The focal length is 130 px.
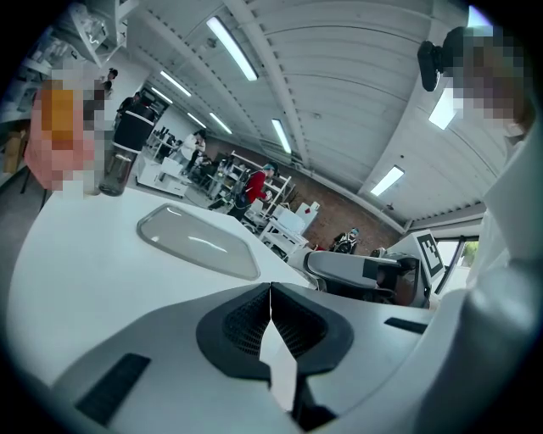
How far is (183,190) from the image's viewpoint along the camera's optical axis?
2.386 meters

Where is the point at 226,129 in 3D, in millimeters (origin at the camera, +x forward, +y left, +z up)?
(4468, 1756, 3612)

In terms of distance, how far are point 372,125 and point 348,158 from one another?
1177mm

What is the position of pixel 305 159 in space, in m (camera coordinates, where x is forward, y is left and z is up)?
(3.871, -1.155, 1.887)

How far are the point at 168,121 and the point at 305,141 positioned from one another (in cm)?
530.4

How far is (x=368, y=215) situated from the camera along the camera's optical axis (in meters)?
3.427

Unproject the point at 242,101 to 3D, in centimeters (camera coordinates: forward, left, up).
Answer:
(284.7, 79.1, 330.9)

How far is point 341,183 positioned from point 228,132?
4.889 m

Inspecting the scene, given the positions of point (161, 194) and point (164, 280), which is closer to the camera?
point (164, 280)

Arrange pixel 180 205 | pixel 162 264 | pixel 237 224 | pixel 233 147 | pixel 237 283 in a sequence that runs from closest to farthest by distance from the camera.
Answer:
pixel 162 264 → pixel 237 283 → pixel 180 205 → pixel 237 224 → pixel 233 147

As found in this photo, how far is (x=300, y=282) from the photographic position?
1.772 feet

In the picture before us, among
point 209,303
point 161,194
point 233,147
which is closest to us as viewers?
point 209,303

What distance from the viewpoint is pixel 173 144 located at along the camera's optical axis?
3.958 metres

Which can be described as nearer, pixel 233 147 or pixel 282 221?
pixel 282 221

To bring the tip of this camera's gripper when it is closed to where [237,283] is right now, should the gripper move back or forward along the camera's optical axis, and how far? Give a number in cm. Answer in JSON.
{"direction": "forward", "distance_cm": 19.4}

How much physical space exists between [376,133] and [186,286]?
280.9 centimetres

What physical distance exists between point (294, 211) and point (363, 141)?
279.5cm

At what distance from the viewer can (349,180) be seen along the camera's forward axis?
3444mm

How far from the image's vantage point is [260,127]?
12.699 feet

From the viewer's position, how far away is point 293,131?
2756 millimetres

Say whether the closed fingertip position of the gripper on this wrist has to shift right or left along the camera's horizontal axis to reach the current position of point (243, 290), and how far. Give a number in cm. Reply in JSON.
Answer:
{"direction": "left", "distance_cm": 2.8}

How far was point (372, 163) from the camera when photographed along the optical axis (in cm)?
218.8

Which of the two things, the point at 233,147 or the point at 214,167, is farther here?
the point at 233,147

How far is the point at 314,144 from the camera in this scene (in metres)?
3.033

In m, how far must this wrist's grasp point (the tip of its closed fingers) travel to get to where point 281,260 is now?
0.570

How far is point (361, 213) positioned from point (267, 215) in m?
3.021

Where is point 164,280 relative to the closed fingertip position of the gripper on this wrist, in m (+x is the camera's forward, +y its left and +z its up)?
(0.070, 0.200, -0.060)
